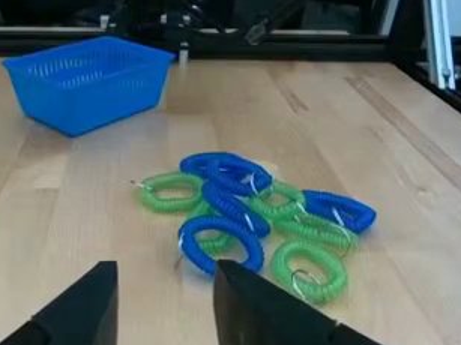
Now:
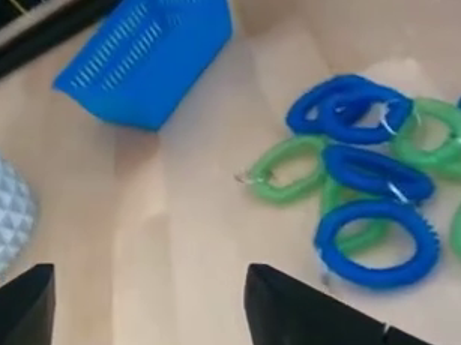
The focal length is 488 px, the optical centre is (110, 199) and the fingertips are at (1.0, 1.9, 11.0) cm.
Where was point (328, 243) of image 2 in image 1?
[189, 235]
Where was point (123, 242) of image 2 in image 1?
[11, 195]
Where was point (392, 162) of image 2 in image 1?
[246, 208]
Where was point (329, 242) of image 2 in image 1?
[190, 234]
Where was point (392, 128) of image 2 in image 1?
[256, 187]
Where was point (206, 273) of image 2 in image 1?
[80, 236]
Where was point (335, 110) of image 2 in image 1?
[219, 168]
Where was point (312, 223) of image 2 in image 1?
[179, 224]
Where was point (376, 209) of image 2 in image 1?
[229, 227]
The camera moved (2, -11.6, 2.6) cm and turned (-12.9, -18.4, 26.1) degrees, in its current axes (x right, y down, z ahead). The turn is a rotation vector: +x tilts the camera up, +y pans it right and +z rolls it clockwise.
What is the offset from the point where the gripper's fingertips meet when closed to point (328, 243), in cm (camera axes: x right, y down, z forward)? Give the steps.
Same point in image 1: (189, 235)
Lens distortion: small
Corrected for the turn = (189, 235) rotated by (12.9, 18.4, -26.1) degrees = (345, 42)
Disparity in y = 42 − 243 = -201 px
Pixels from centre = 42 − 199 = -157 px
Depth = (focal length × move down − pixels from centre × move ahead) / disparity = (488 × (-11.6) − (-157) × 2.6) / (-201) = (-5660.8 − (-408.2)) / (-201) = -5252.6 / (-201) = 26.1 cm
Right of the camera = (x − centre x) × depth / focal length = (328 − 110) × 26.1 / 488 = 11.7 cm
Down from the camera = (y − centre y) × depth / focal length = (243 − 199) × 26.1 / 488 = 2.4 cm
From the fingertips = (right, down, depth) − fingertips = (11.7, 2.4, 26.1) − (1.0, 1.9, 11.0) = (10.7, 0.5, 15.1) cm
Is that point where the fingertips would close? no
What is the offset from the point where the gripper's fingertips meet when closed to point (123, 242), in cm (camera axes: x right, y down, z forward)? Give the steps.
Same point in image 1: (11, 195)
Lens distortion: small
Corrected for the turn = (11, 195) rotated by (12.9, 18.4, -26.1) degrees = (147, 96)
Disparity in y = 96 − 242 = -146 px
Pixels from centre = 96 − 199 = -103 px
Depth = (focal length × move down − pixels from centre × move ahead) / disparity = (488 × (-11.6) − (-103) × 2.6) / (-146) = (-5660.8 − (-267.8)) / (-146) = -5393 / (-146) = 36.9 cm
Right of the camera = (x − centre x) × depth / focal length = (123 − 110) × 36.9 / 488 = 1.0 cm
Down from the camera = (y − centre y) × depth / focal length = (242 − 199) × 36.9 / 488 = 3.3 cm
From the fingertips = (right, down, depth) − fingertips = (1.0, 3.3, 36.9) − (1.0, 1.9, 11.0) = (0.0, 1.4, 25.9) cm
Is that point where the fingertips would close? no
